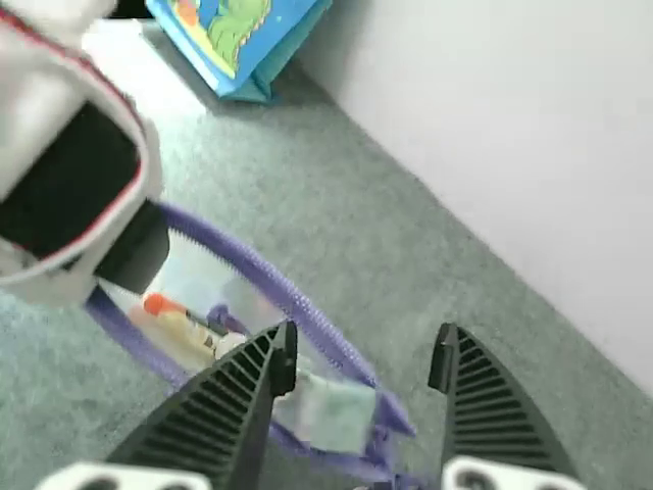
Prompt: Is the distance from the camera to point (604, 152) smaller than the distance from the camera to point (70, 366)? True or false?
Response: false

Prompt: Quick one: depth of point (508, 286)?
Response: approx. 45.1 centimetres

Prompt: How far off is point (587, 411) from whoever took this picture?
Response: approx. 38.1 centimetres

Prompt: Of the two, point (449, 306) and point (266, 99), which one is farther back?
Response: point (266, 99)

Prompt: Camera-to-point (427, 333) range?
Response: approx. 38.9 centimetres

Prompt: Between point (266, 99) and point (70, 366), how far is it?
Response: approx. 35.9 centimetres

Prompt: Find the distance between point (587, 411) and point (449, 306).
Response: approx. 13.6 centimetres

